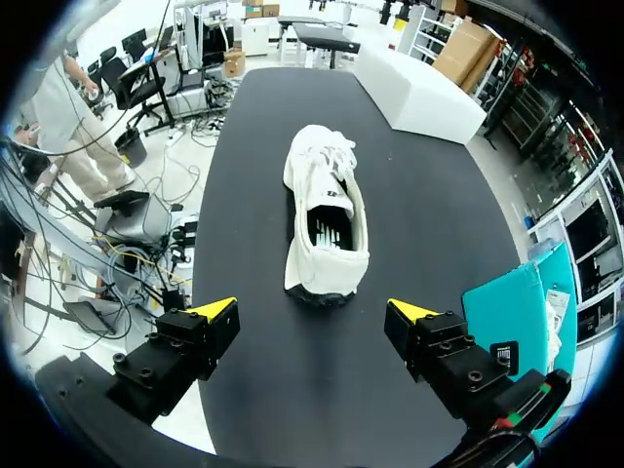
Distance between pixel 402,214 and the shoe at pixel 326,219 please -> 0.153 metres
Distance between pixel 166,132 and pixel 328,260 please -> 2.121 metres
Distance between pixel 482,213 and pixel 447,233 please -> 0.166 metres
